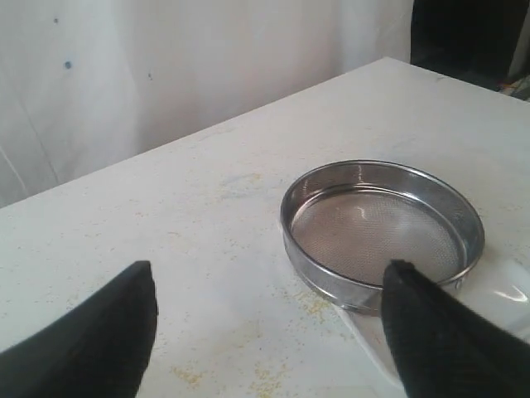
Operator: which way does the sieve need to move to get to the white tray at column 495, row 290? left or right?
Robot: Right.
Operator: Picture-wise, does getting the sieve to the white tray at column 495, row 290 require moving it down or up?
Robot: Down.
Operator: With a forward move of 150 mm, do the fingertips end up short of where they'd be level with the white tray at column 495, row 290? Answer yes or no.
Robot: Yes.
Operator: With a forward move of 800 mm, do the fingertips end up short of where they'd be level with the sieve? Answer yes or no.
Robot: No.
